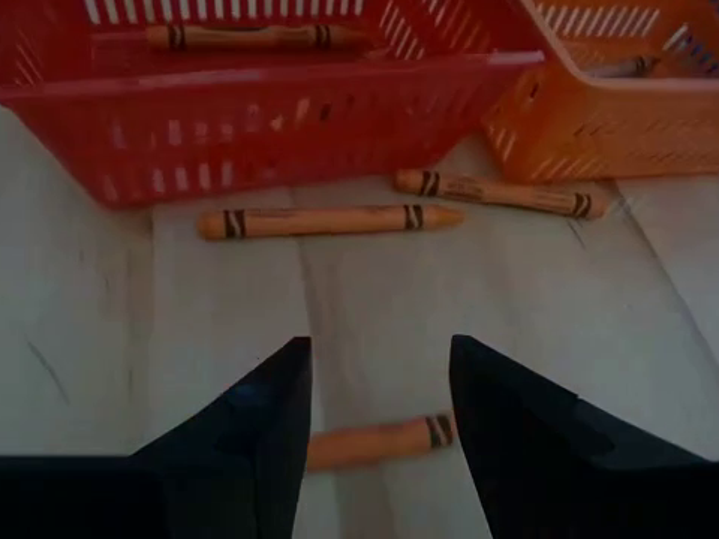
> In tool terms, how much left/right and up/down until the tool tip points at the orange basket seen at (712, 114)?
right: 11.8 centimetres, up: 4.8 centimetres
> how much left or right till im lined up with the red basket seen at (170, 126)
left: 5.4 centimetres
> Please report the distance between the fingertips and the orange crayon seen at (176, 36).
15.8 centimetres
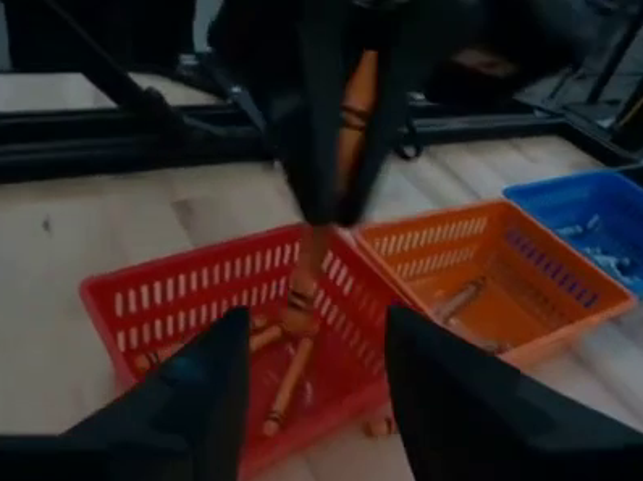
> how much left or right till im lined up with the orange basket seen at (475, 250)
right: 14.8 centimetres
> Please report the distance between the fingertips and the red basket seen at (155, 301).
18.2 centimetres
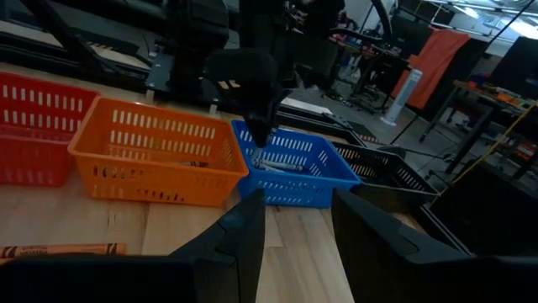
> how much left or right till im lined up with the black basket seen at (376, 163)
right: 17.4 centimetres
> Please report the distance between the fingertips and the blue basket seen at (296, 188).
21.1 centimetres
